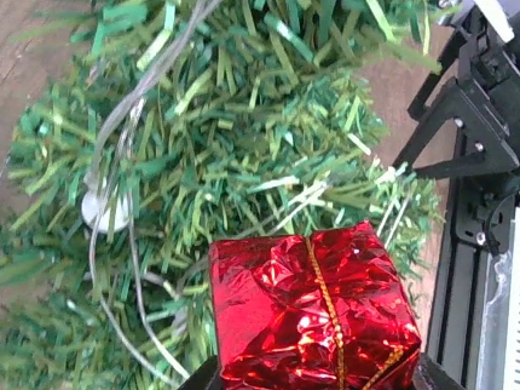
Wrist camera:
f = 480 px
**Question:** Which of the two gets the larger horizontal pixel coordinate, the shiny red gift ornament or the white bulb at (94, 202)?
**Answer:** the shiny red gift ornament

**Question:** When the shiny red gift ornament is pulled away from the white bulb, which side of the shiny red gift ornament goes last, right or left?
**Answer:** left

**Question:** A gripper starting at the camera moves straight at a fixed speed. Which of the white bulb or the shiny red gift ornament takes less time to reach?
**Answer:** the shiny red gift ornament

**Question:** A shout from the camera bounces off each object. Which of the white bulb or the shiny red gift ornament sends its echo back slower?
**Answer:** the white bulb

